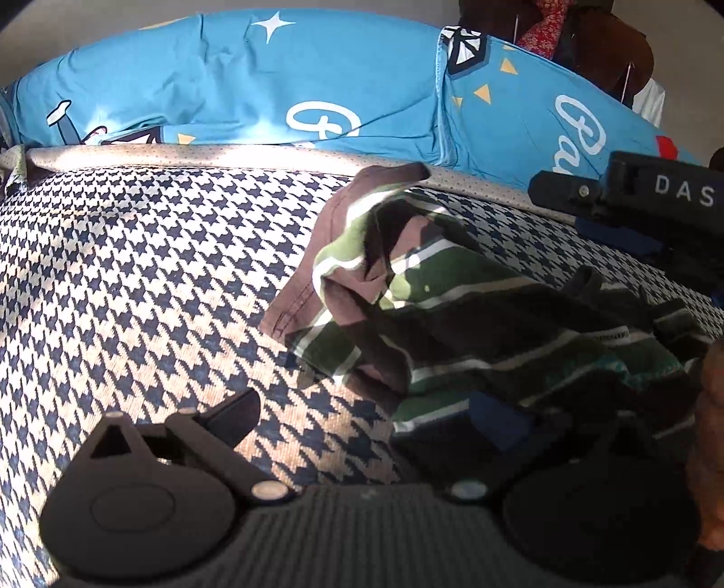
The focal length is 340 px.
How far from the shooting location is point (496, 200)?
12.82 inches

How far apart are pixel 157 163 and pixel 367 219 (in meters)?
0.283

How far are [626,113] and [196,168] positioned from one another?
0.522 meters

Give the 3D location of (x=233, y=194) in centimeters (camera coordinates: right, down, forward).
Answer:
(-12.2, -10.5, 27.5)

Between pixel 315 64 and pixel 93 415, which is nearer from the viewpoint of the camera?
pixel 93 415

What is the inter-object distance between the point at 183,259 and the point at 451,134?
0.287m

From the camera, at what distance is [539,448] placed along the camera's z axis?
7.1 centimetres

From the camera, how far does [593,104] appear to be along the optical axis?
0.277m

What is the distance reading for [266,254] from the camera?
23.7cm

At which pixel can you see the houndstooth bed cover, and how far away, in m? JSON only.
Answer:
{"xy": [136, 272], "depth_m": 0.212}

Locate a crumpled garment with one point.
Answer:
(453, 308)

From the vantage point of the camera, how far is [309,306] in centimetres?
21.0

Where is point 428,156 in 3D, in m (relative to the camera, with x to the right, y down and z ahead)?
(0.064, -0.165, 0.330)

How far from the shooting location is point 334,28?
25.5cm

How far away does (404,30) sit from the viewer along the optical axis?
0.842 feet

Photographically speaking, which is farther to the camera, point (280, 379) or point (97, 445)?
point (280, 379)

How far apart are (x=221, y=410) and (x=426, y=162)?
1.042ft

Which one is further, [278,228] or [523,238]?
[523,238]

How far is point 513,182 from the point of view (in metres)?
0.339
